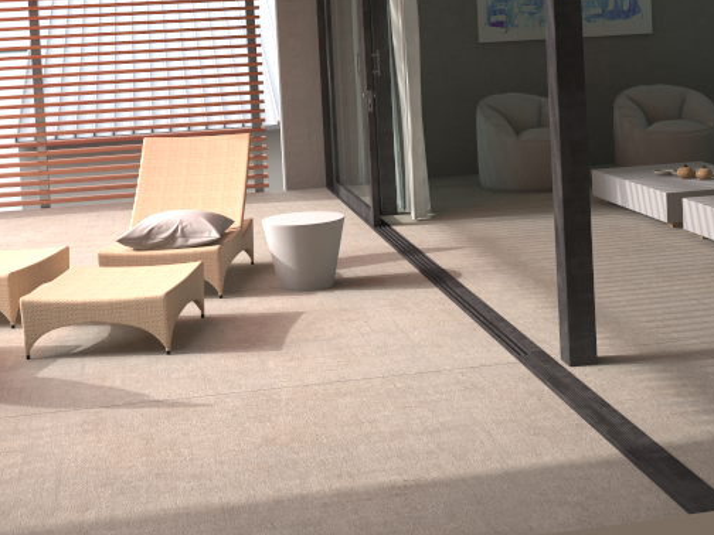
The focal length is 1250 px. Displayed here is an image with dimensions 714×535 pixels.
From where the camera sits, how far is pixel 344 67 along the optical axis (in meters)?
9.97

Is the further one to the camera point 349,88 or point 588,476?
point 349,88

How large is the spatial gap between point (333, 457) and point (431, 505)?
57cm

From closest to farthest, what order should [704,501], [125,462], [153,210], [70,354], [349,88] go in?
[704,501]
[125,462]
[70,354]
[153,210]
[349,88]

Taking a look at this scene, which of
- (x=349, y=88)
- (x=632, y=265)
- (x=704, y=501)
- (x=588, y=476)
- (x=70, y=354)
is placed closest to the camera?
(x=704, y=501)

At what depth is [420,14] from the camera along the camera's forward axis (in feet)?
37.3

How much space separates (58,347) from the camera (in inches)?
247

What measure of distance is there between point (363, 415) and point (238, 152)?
339cm

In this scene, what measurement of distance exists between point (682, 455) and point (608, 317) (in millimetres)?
1892

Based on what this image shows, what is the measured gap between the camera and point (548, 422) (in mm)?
4716

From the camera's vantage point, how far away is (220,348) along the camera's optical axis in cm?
605

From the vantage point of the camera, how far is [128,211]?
1072 centimetres

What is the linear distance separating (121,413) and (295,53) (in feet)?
21.7

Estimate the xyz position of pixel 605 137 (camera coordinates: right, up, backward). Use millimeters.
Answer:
(2378, 1227, -11866)

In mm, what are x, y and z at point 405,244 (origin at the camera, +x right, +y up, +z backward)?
(325, 157, -8383)

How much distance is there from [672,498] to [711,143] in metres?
7.01

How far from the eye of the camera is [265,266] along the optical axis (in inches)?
314

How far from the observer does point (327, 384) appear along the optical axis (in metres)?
5.37

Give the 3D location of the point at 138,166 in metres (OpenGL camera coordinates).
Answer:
(-1.96, 0.91, -11.27)

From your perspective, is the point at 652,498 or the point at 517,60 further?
the point at 517,60

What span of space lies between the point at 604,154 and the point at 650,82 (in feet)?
2.74

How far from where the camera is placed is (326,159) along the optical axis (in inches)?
452

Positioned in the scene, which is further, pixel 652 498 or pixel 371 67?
pixel 371 67
